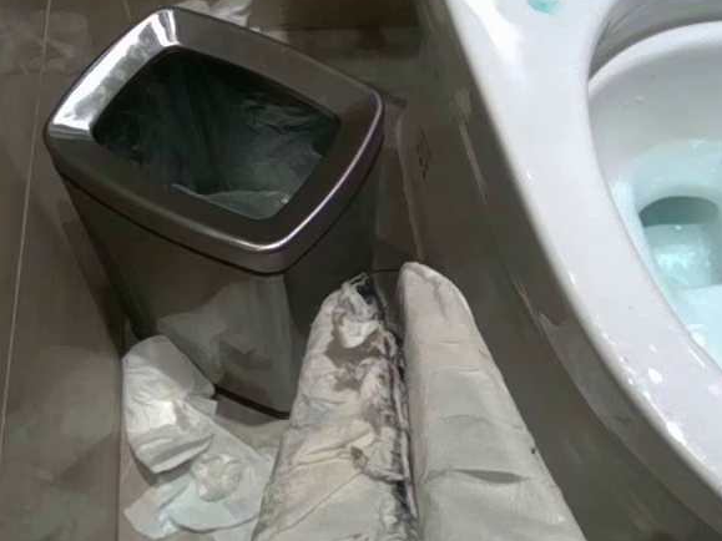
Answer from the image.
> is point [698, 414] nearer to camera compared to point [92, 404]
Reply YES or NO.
YES
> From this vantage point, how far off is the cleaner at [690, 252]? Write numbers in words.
Sixty-eight centimetres
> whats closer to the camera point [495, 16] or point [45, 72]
Point [495, 16]
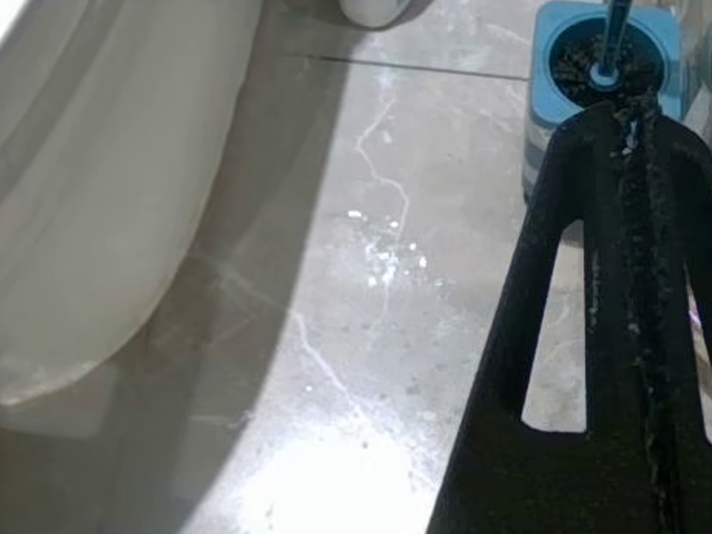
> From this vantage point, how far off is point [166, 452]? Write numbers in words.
Seventy-six centimetres
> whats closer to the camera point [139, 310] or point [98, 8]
Point [98, 8]
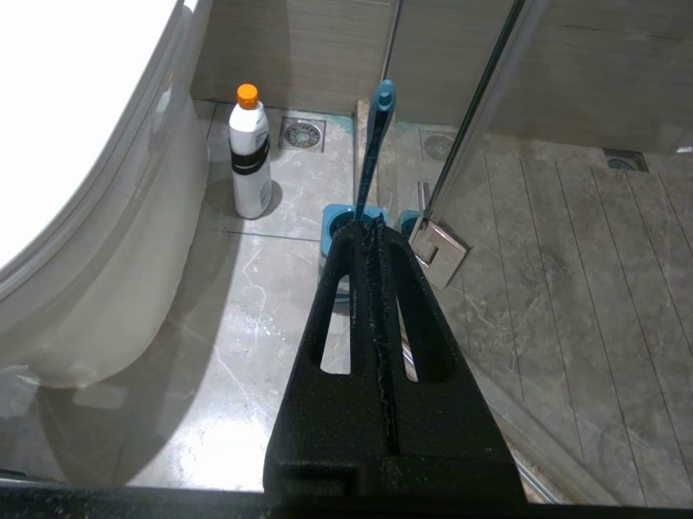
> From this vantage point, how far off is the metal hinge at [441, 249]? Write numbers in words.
Fifty-five centimetres
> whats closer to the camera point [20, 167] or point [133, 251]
Point [20, 167]
